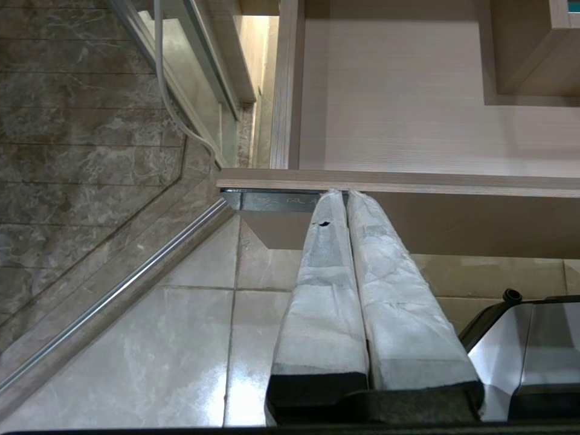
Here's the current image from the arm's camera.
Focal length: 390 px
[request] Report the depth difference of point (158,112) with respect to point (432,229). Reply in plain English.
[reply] 28.8 centimeters.
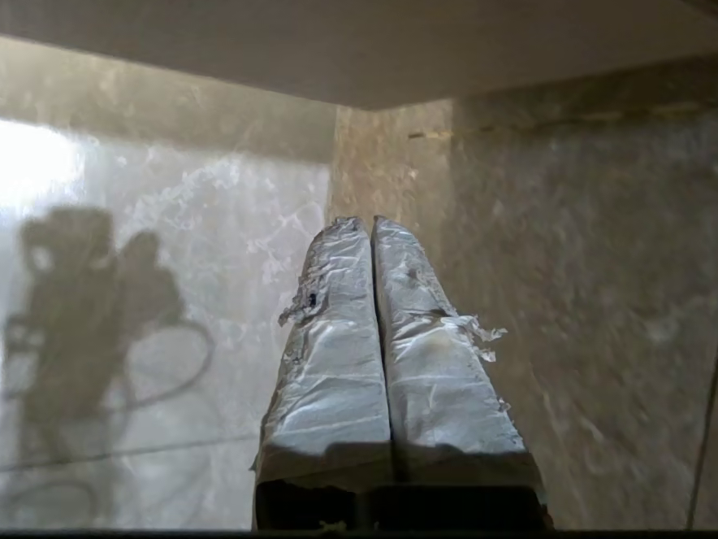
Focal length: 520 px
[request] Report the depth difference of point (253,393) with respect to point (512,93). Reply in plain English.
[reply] 25.9 centimeters.
